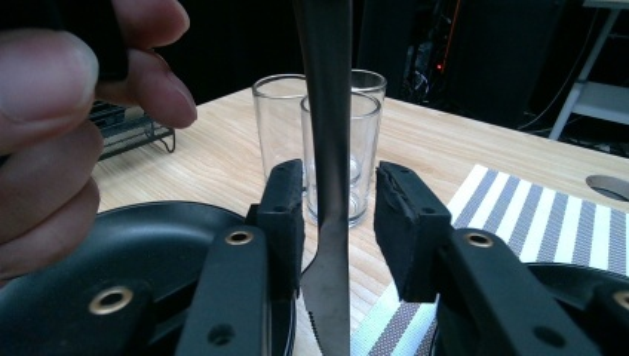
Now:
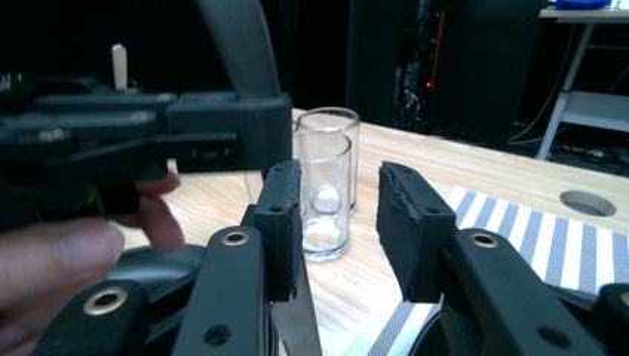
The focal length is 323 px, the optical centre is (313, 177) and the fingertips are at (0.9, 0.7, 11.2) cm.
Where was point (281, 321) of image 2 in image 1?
[310, 291]
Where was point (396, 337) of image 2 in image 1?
[416, 311]
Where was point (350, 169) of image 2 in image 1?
[375, 134]
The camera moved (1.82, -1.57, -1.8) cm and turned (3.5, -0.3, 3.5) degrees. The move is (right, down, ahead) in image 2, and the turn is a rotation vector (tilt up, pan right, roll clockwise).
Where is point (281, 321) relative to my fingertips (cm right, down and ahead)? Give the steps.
In image 1: (310, 291)
Lens distortion: small
Corrected for the turn = (310, 291) rotated by (-3.5, 0.3, -3.5) degrees = (319, 314)
Disparity in x = 319 − 281 = 38 px
Pixels from centre = 319 − 313 = 6 px
Depth = (focal length × move right − pixels from centre × move ahead) ÷ disparity = (323 × 1.82 − 6 × (-1.8)) ÷ 38 = (587.86 − (-10.8)) ÷ 38 = 598.66 ÷ 38 = 15.8 cm
Right of the camera = (x − centre x) × depth ÷ focal length = (281 − 313) × 15.8 ÷ 323 = -1.6 cm
Down from the camera = (y − centre y) × depth ÷ focal length = (321 − 177) × 15.8 ÷ 323 = 7.0 cm
From the fingertips = (right, down, depth) − fingertips = (-1.6, 7.0, 15.8) − (0.9, 0.7, 11.2) = (-2.5, 6.3, 4.6) cm
Would the fingertips close on that exact spot? no
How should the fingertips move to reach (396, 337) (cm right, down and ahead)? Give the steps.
In image 1: (416, 311)
Lens distortion: small
Corrected for the turn = (416, 311) rotated by (-3.5, 0.3, -3.5) degrees = (430, 328)
Disparity in x = 430 − 396 = 34 px
Pixels from centre = 430 − 313 = 117 px
Depth = (focal length × move right − pixels from centre × move ahead) ÷ disparity = (323 × 1.82 − 117 × (-1.8)) ÷ 34 = (587.86 − (-210.6)) ÷ 34 = 798.46 ÷ 34 = 23.5 cm
Right of the camera = (x − centre x) × depth ÷ focal length = (396 − 313) × 23.5 ÷ 323 = 6.0 cm
Down from the camera = (y − centre y) × depth ÷ focal length = (337 − 177) × 23.5 ÷ 323 = 11.6 cm
From the fingertips = (right, down, depth) − fingertips = (6.0, 11.6, 23.5) − (0.9, 0.7, 11.2) = (5.1, 10.9, 12.3) cm
Would the fingertips close on that exact spot? no
